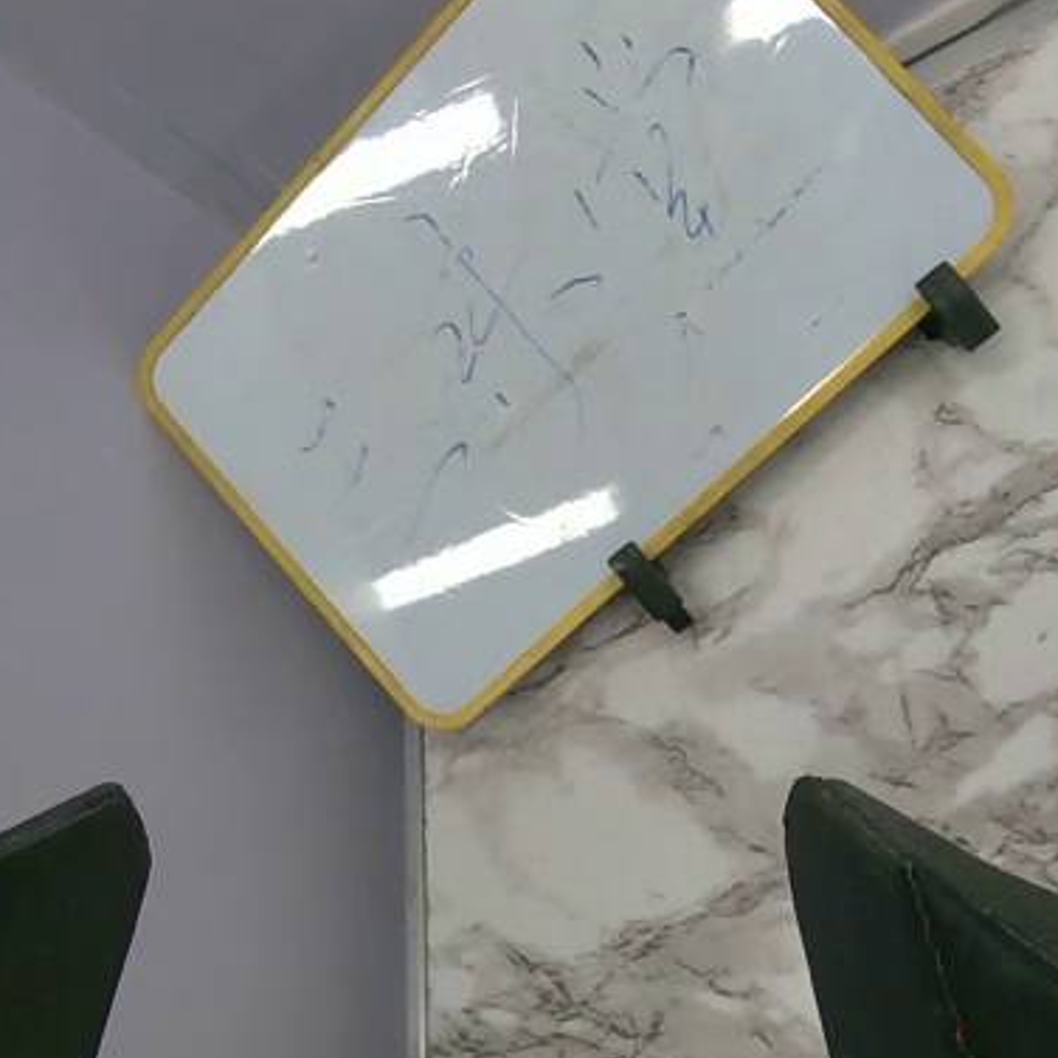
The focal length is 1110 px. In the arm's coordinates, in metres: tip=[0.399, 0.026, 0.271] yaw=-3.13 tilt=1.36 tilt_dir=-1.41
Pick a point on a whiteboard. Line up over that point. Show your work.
Whiteboard: at (634, 212)
Going straight down, the gripper lands at: (964, 1009)
Error right in the image ≈ -0.048 m
Error up in the image ≈ 0.284 m
Image right, in the arm's axes = (cos(yaw), sin(yaw)) = (cos(-3.13), sin(-3.13)) = (-1.000, -0.012)
Image up, in the arm's axes = (-sin(yaw), cos(yaw)) = (0.012, -1.000)
Move = error right × image right + error up × image up = -0.048 × (-1.000, -0.012) + 0.284 × (0.012, -1.000) = (0.051, -0.283) m
Goal = tip + move = (0.399, 0.026) + (0.051, -0.283) = (0.450, -0.257) m
Length of the move = √(0.051² + (-0.283)²) = 0.288 m
Lined up to begin with (within 0.02 m)? 0.288 ≥ 0.02, so no
